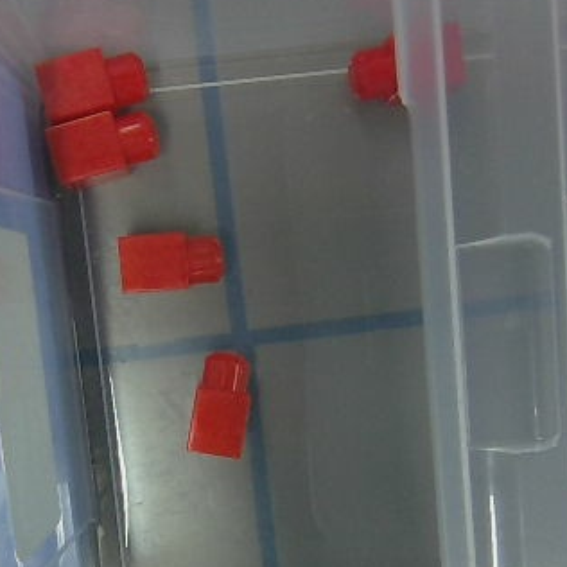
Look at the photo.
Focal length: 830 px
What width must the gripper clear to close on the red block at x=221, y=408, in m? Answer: Just about 0.030 meters.
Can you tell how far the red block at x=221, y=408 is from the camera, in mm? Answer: Close to 468 millimeters.
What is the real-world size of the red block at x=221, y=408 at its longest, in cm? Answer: Roughly 5.7 centimeters at its longest.
